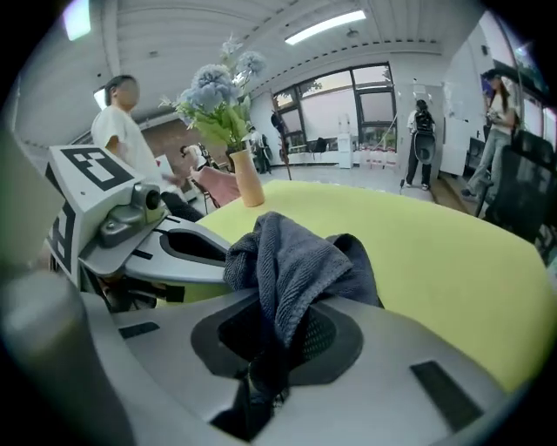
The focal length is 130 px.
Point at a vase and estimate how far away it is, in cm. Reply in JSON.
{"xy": [248, 181], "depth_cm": 27.7}
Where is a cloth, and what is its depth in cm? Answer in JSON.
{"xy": [292, 266], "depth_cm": 7.9}
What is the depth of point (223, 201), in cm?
168.5
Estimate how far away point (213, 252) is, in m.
0.12
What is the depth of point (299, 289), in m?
0.07
